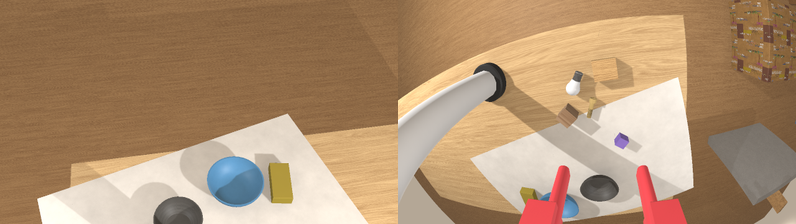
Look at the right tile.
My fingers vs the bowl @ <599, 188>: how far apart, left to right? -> Left by 4 mm
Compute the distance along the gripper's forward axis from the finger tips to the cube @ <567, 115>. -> 198 mm
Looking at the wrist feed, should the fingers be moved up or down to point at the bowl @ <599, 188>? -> Down
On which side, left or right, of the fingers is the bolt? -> Left
